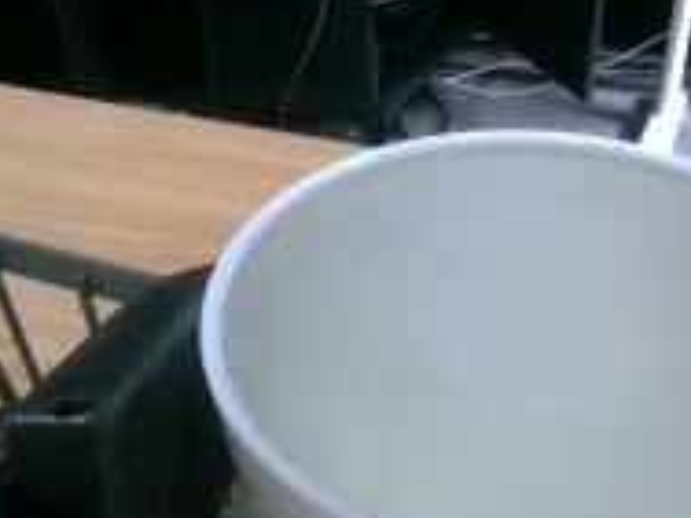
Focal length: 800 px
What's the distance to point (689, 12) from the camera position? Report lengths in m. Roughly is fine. 1.5
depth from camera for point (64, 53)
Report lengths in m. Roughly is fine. 1.4
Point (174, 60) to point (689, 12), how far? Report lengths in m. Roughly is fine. 1.0
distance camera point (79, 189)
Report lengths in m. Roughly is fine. 0.4
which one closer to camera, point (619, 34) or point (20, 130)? point (20, 130)
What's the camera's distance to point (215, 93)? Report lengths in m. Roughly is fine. 1.5
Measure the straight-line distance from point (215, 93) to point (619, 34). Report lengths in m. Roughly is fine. 1.0
